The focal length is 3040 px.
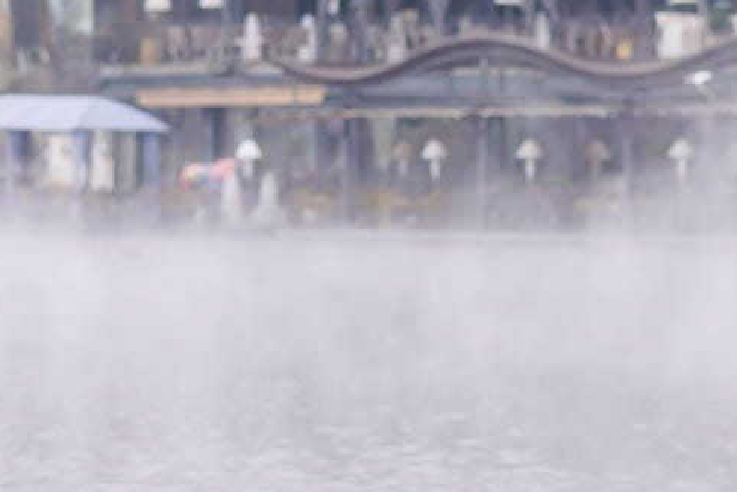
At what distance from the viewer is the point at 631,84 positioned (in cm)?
5149

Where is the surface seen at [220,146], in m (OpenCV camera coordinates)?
(-2.92, -1.97, 60.55)

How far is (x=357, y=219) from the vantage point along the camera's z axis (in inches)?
2031

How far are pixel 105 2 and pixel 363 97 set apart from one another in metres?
9.37

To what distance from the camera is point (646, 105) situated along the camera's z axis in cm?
5282

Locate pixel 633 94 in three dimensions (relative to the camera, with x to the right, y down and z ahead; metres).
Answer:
(4.58, -2.62, 52.64)

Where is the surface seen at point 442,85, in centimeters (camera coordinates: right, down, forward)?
(133, -291, 5538)

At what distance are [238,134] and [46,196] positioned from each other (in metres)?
8.21

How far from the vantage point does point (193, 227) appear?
51.2m

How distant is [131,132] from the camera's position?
207 ft

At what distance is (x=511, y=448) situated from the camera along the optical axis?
49.6ft

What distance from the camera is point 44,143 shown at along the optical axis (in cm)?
6733

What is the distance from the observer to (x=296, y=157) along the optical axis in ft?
198

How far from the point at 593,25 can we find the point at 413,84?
21.1 feet

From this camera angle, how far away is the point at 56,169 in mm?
66565
